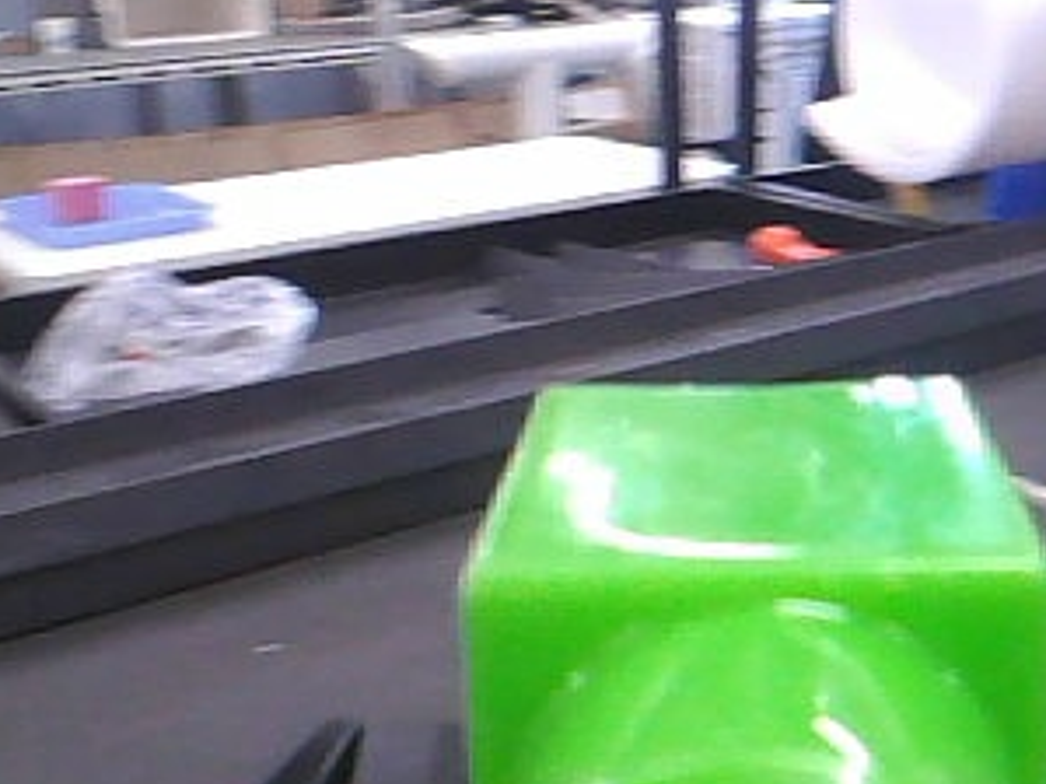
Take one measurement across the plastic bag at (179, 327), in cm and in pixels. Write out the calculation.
Real size ≈ 26.7 cm
Endpoints: (32, 351), (312, 307)
Size in the image = sqrt((312 - 32)^2 + (351 - 307)^2) = 283 px
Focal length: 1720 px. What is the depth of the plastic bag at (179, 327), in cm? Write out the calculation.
Distance from the camera = focal length * real size / size in the image = 1720 * 26.7 / 283 = 162.3 cm
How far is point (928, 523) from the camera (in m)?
0.12
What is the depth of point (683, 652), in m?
0.10
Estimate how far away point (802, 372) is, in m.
1.31
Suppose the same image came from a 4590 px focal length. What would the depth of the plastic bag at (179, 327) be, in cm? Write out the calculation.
Distance from the camera = focal length * real size / size in the image = 4590 * 26.7 / 283 = 433.0 cm
